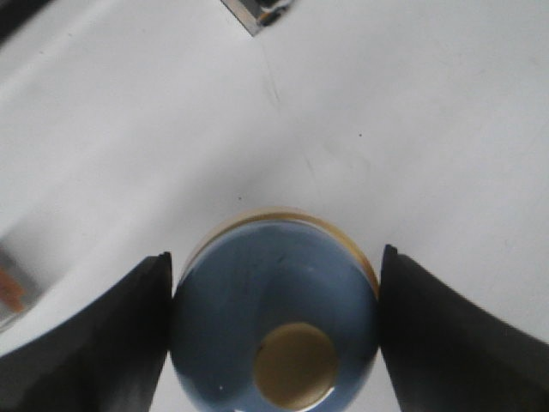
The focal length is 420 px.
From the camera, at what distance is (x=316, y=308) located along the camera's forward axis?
97mm

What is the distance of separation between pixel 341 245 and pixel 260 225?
131mm

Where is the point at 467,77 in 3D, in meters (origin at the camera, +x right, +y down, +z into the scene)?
(0.118, -0.067, 0.260)

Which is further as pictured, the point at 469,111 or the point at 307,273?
the point at 469,111

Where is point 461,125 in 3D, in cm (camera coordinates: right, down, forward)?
(11.3, -3.7, 25.7)

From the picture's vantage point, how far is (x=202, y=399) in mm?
99

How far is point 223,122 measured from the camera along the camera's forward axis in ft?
0.783

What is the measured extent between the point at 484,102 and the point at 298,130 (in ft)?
0.386

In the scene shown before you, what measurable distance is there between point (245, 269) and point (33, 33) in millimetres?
207

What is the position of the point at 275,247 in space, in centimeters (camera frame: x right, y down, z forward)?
(0.0, 1.5, 10.1)

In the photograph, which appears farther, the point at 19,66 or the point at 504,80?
the point at 504,80

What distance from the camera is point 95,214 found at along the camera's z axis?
0.747 ft

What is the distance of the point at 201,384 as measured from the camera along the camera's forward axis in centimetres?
9.8

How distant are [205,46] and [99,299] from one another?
7.23 inches

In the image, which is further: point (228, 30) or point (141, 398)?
point (228, 30)

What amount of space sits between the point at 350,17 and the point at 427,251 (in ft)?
0.480

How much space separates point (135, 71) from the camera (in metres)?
0.235

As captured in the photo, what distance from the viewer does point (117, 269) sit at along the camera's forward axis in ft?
0.744

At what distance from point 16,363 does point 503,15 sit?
0.997 feet

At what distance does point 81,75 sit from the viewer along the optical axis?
0.231m

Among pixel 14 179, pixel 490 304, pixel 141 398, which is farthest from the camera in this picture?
pixel 490 304

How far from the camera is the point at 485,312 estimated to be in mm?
82

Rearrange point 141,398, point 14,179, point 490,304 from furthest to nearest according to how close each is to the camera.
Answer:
1. point 490,304
2. point 14,179
3. point 141,398
